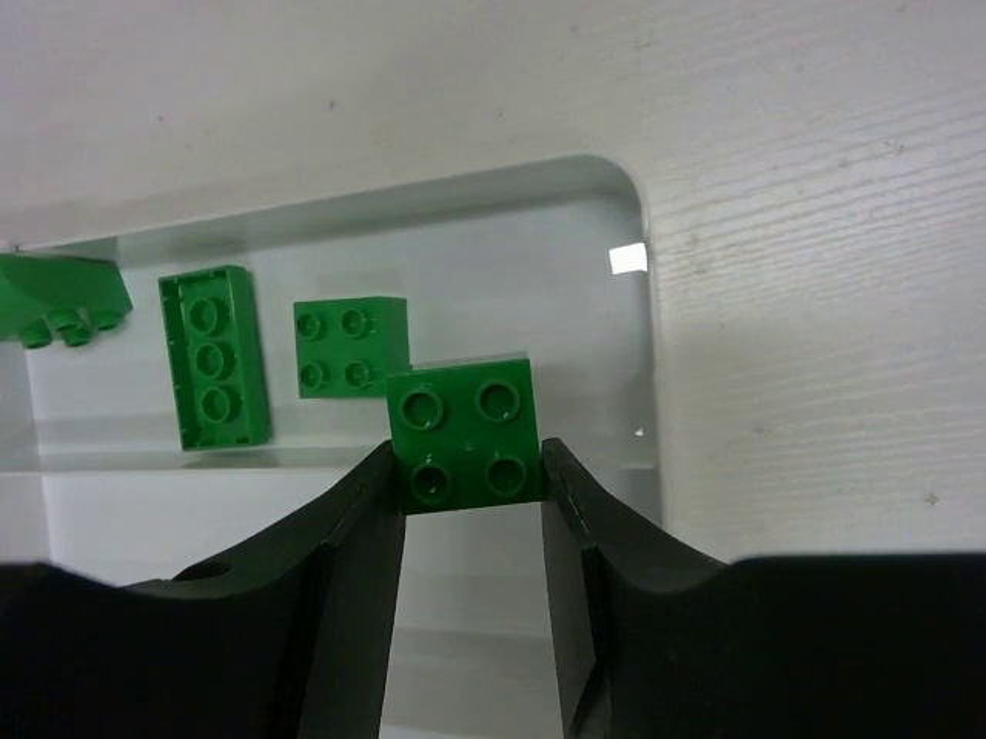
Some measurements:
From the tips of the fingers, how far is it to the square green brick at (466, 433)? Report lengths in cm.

About 1.8 cm.

